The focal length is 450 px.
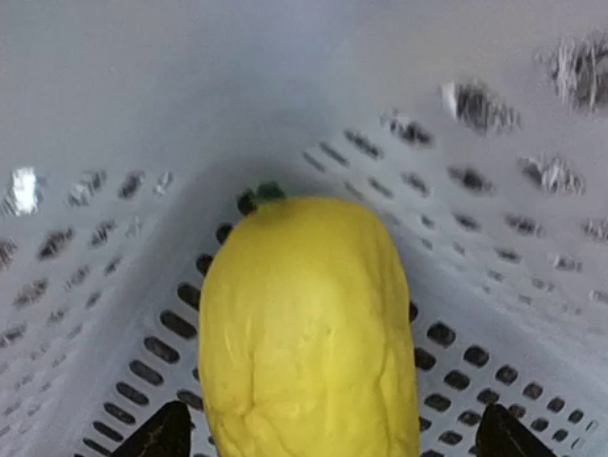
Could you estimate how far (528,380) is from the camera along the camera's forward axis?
0.437 feet

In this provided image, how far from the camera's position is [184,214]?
0.337 ft

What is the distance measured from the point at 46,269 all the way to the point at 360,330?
0.05m

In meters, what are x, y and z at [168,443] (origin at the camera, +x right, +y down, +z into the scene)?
(-0.029, 0.045, 0.084)

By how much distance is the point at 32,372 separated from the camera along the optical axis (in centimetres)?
8.4

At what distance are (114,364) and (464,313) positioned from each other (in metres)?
0.10

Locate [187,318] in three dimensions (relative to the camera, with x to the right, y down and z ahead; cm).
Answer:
(-3.1, 2.4, 11.5)

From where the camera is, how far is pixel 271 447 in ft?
0.24

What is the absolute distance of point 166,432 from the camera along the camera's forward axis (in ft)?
0.27

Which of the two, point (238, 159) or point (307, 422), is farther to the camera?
point (238, 159)

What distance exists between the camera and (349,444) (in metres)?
0.07

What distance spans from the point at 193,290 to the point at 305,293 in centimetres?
5.0

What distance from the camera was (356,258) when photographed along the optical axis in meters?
0.08

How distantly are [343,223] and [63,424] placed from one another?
0.364 ft

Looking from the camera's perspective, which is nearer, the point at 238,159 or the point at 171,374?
the point at 238,159

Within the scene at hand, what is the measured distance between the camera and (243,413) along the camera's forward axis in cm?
7.5

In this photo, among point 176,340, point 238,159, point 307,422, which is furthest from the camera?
point 176,340

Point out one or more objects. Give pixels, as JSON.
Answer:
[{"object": "white perforated plastic basket", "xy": [582, 83]}]
